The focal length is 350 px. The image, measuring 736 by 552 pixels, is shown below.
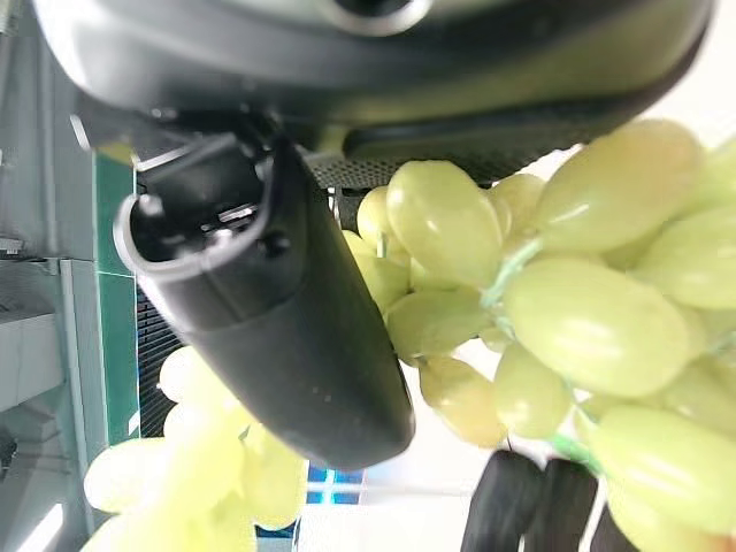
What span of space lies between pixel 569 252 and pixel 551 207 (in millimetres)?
10

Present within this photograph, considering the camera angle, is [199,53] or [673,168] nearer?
[199,53]

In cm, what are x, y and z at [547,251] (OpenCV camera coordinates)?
(3.8, -0.7, 7.2)

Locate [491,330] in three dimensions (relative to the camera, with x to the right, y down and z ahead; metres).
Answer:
(0.030, 0.011, 0.082)

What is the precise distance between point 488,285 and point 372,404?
3.7 cm

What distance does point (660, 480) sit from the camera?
6.6 cm

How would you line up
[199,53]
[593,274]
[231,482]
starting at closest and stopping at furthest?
[199,53] → [593,274] → [231,482]

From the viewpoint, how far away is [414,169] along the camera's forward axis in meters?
0.070

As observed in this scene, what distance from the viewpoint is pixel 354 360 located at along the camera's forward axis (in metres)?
0.068

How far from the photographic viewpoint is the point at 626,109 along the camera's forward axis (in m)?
0.052

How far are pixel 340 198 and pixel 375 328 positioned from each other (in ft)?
0.198

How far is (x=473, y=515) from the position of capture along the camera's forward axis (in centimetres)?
11.2

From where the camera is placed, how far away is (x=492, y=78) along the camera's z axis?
0.152 ft

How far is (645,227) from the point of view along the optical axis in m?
0.067

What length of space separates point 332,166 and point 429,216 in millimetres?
25

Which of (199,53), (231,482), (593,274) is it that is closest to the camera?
(199,53)

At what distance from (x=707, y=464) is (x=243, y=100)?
0.331 ft

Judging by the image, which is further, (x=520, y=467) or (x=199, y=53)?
(x=520, y=467)

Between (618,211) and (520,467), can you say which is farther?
(520,467)

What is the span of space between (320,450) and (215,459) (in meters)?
0.028

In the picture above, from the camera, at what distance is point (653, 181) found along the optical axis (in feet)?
0.207

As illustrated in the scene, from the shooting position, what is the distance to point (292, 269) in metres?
0.054

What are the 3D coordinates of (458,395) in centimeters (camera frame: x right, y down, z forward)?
(2.4, 2.9, 9.2)
